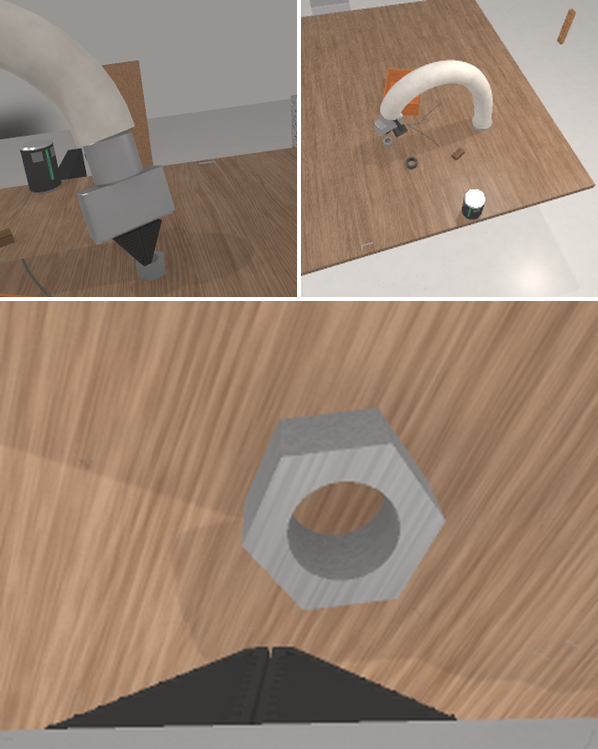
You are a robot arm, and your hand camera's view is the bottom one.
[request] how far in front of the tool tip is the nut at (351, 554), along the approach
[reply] 0.020 m
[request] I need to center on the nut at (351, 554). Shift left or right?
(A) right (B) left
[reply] A
